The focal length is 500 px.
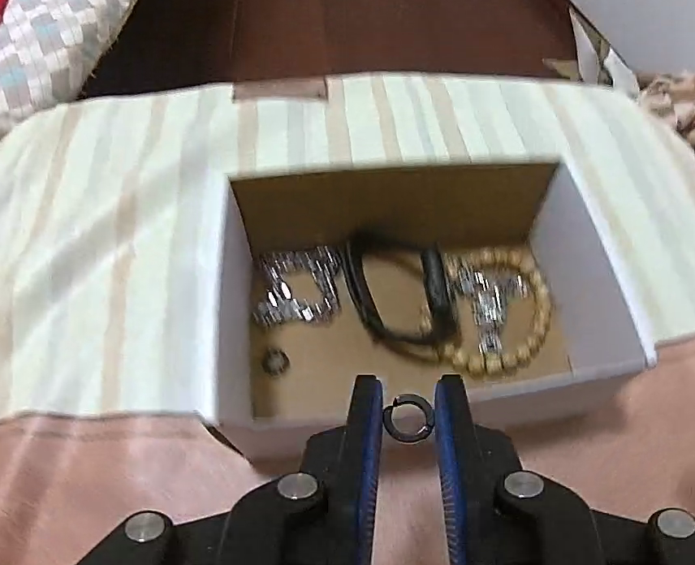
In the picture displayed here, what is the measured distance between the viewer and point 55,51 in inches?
17.14

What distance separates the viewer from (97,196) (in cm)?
31.3

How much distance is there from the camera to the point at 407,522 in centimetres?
21.4

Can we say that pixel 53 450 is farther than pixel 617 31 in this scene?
No

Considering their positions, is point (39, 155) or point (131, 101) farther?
point (131, 101)

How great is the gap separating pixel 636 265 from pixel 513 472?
26.4 centimetres

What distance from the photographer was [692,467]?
21.5cm

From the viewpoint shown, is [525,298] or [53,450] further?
[525,298]

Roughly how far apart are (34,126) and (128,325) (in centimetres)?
23.8

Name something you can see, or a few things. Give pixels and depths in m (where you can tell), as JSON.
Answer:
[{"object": "small black ring", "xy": [407, 416]}, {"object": "small dark ring", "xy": [276, 362]}, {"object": "open white cardboard box", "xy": [601, 269], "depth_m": 0.214}, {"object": "beige bead bracelet", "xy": [524, 309]}, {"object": "cloth-covered table", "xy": [93, 228], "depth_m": 0.295}, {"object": "black band", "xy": [394, 293]}]

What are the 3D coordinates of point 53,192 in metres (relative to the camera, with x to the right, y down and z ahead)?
(-0.222, -0.063, 0.321)

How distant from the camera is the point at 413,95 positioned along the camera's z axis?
370mm

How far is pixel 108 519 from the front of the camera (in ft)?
0.690

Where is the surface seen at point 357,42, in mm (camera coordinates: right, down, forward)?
(15, -622, 1189)

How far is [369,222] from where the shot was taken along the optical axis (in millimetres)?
272

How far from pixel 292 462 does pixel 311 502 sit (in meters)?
0.162

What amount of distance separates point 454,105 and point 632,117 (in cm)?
15.6

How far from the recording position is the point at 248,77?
110.6cm
